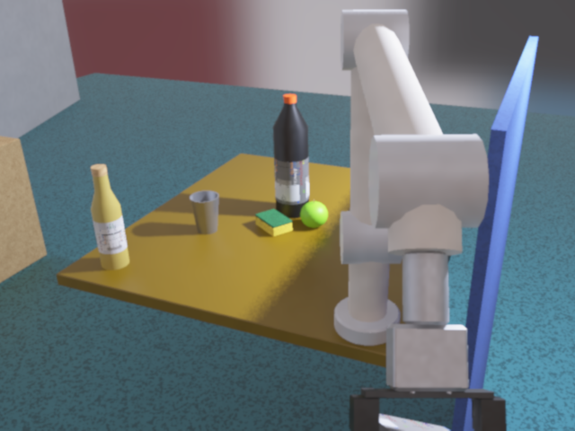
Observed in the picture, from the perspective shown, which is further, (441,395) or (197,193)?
(197,193)

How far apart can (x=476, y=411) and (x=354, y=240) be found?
1.468 feet

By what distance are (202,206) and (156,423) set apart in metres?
0.919

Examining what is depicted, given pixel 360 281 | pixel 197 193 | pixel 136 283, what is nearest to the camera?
pixel 360 281

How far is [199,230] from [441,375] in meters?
0.982

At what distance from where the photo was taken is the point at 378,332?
1.005 meters

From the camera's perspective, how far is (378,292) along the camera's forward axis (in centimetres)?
100.0

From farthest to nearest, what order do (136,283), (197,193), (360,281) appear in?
(197,193) → (136,283) → (360,281)

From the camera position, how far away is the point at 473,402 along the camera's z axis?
0.533 meters

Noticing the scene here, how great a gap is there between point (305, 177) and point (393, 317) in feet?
1.752

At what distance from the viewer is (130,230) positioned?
1.460m

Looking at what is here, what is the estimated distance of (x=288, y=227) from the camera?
4.661 ft

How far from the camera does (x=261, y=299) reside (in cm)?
116.4

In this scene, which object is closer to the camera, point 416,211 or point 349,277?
point 416,211

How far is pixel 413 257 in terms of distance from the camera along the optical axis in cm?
53.5

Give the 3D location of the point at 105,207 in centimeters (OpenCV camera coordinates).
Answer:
(-38.0, -1.6, 122.7)

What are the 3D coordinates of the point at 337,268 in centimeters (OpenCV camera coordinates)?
(11.0, 11.7, 126.2)

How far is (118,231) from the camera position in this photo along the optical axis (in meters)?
1.258

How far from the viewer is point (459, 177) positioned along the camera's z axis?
1.696 feet

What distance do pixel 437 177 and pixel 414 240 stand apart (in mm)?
61

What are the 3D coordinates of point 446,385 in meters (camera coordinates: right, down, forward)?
(0.144, 0.154, 0.516)

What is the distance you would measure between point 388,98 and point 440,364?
11.99 inches

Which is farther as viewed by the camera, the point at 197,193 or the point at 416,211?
the point at 197,193
